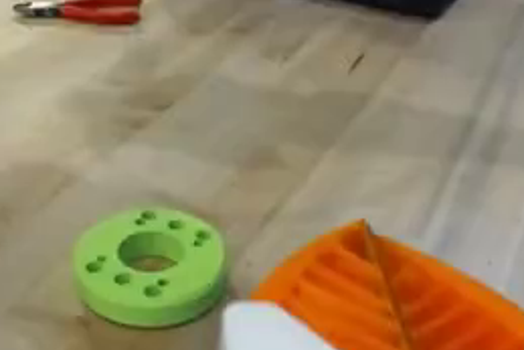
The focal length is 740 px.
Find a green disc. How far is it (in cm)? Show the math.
Location: (150, 251)
Opposite edges: (75, 268), (225, 268)
Size in the image = 225 − 75 = 150 px
True size ≈ 8.4 cm
Depth = focal length × true size ÷ size in the image = 740 × 8.4 ÷ 150 = 41.4 cm
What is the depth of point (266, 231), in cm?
47.6
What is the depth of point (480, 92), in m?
0.645
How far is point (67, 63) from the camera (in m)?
0.677
